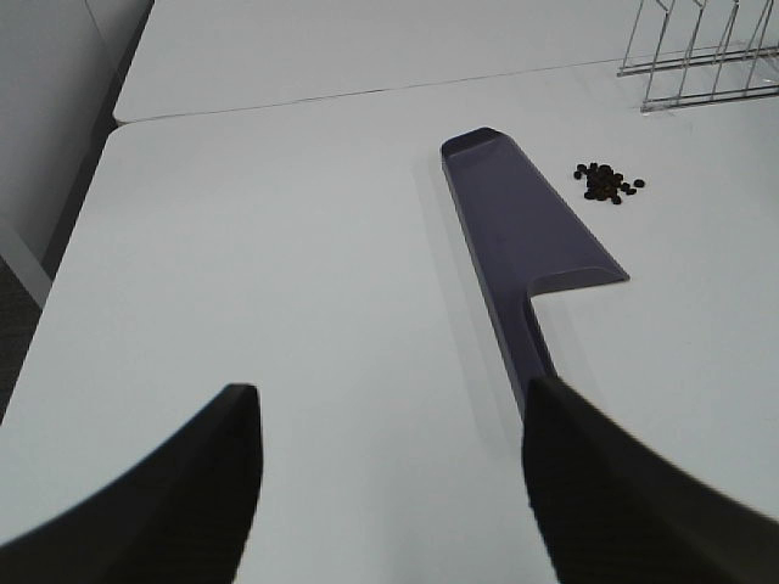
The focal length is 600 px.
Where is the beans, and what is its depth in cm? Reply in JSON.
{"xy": [606, 183], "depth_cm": 56.5}
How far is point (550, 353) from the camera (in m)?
0.437
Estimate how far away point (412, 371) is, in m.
0.435
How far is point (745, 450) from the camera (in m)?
0.373
